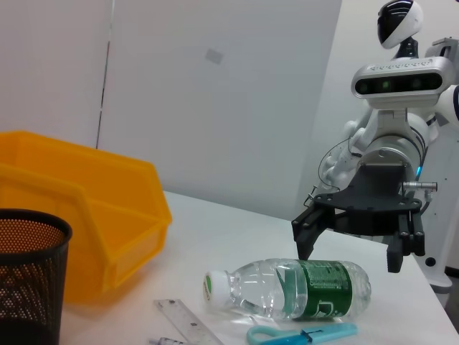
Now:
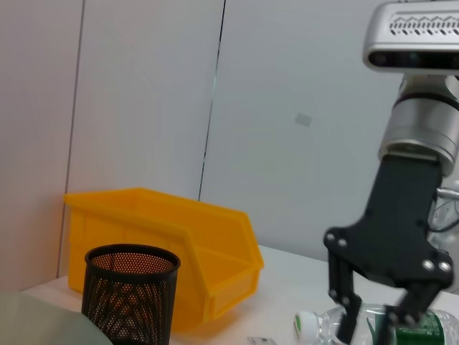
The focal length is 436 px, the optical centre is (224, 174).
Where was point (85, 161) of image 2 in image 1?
out of view
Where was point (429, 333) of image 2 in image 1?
[339, 287]
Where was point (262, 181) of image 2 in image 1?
[170, 123]
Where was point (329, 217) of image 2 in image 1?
[238, 162]
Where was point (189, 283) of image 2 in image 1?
[85, 250]
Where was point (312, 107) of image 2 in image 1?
[224, 43]
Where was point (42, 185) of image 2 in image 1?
out of view
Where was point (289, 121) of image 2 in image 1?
[199, 58]
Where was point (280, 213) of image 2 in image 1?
[188, 158]
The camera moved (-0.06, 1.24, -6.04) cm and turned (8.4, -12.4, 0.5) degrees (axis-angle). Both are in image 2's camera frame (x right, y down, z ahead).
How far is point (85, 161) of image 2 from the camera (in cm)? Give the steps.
Same point in image 1: out of view, so can't triangulate
Estimated depth ~ 59.1 cm
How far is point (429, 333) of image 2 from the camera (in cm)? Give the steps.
Same point in image 1: (339, 287)
Lens distortion: small
Without the rotation = (339, 287) rotated by (-8.4, 12.4, -0.5) degrees = (459, 371)
Parallax in y = 371 - 333 = 38 px
Pixels from centre = 371 - 174 = 197 px
Depth = (focal length * move down - pixels from centre * move ahead) / parallax = (436 * 1.24 - 197 * (-6.04)) / 38 = (540.64 - (-1189.88)) / 38 = 1730.52 / 38 = 45.5 cm
